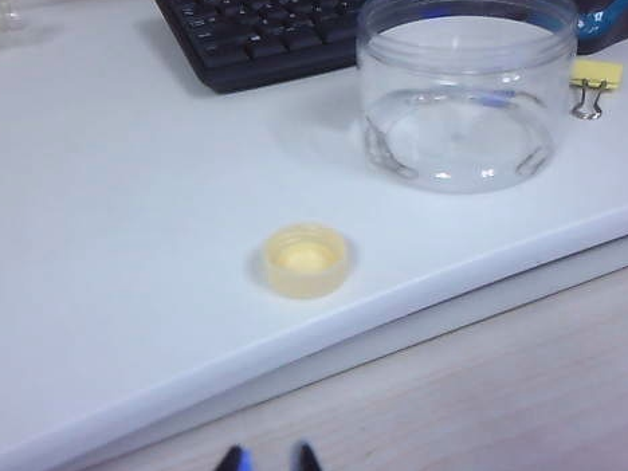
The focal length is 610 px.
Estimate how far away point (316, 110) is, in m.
0.348
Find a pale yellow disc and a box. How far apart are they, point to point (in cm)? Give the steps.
Pale yellow disc: pixel (305, 260), depth: about 24.1 cm
Box: pixel (467, 82), depth: about 25.8 cm
Gap across the image: about 10.1 cm
Depth gap = 25.8 - 24.1 = 1.7 cm
Distance = sqrt(gap across the image^2 + depth gap^2) = sqrt(10.1^2 + 1.7^2) = 10.2 cm
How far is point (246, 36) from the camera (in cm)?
37.6
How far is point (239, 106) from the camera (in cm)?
35.7
